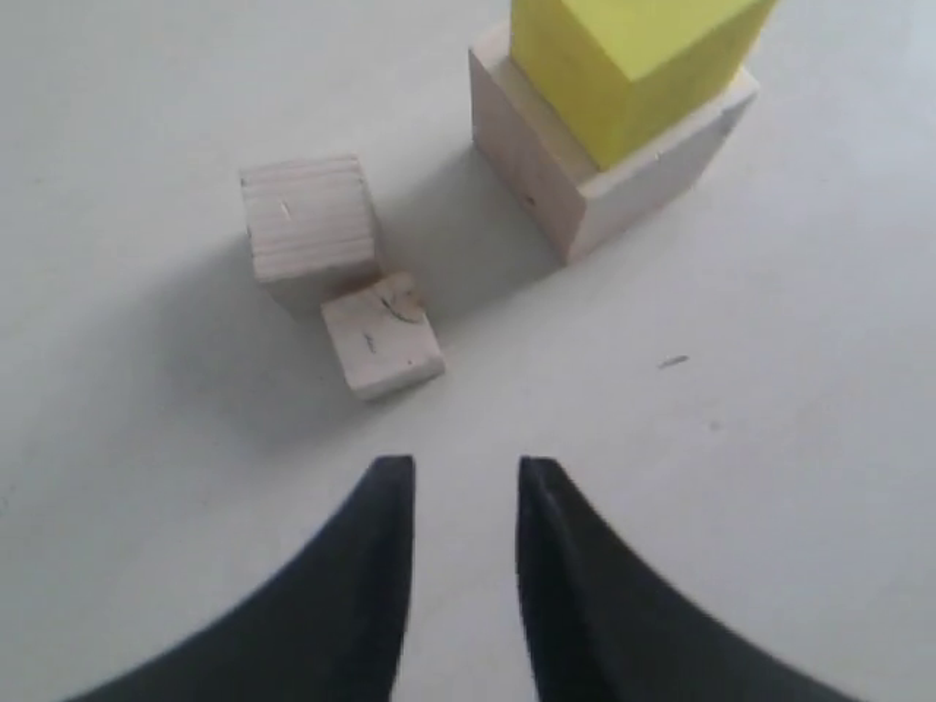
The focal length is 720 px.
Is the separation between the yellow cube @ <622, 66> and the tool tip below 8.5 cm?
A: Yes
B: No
B
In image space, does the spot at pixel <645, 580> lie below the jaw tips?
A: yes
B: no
A
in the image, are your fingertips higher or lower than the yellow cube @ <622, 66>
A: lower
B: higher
A
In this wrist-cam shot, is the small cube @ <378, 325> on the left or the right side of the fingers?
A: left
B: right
A
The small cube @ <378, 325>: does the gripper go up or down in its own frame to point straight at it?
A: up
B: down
B
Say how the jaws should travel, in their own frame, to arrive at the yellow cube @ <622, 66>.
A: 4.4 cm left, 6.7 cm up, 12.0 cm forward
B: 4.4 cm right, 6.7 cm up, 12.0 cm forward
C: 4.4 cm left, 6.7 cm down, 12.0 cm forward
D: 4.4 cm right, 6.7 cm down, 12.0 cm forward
B
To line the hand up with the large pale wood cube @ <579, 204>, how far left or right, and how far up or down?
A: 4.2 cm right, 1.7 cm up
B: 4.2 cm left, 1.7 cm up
A
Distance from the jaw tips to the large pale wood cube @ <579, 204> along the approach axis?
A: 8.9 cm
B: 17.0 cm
B
